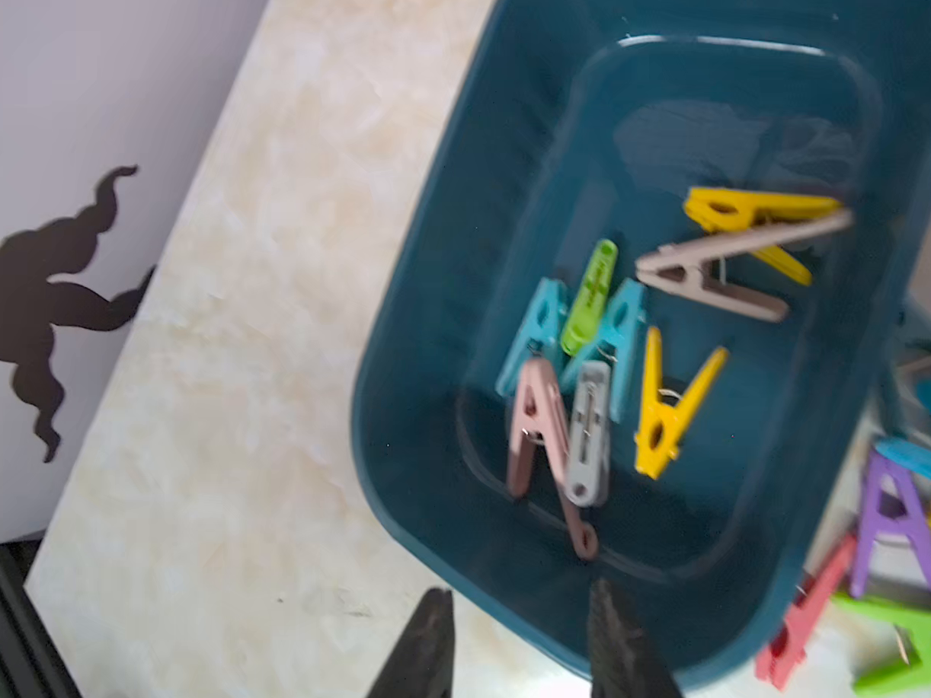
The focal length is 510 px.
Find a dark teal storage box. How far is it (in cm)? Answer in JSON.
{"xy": [718, 4], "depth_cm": 21.5}
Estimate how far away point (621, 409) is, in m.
0.215
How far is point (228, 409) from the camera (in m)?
0.336
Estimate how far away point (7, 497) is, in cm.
41.9
